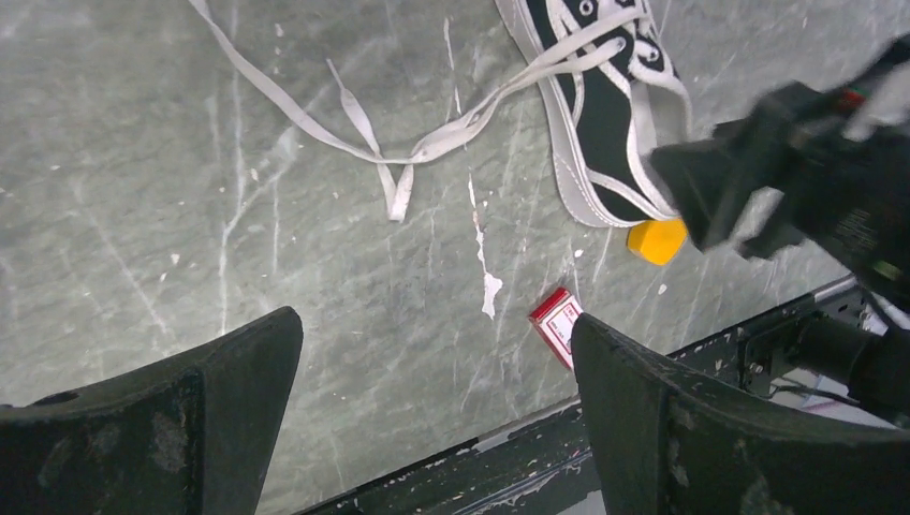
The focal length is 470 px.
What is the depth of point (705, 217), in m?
0.266
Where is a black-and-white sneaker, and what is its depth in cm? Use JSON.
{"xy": [617, 102], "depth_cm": 27.2}
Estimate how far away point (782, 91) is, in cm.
19.4
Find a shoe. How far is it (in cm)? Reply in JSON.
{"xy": [580, 56], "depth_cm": 27.1}
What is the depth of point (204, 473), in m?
0.091
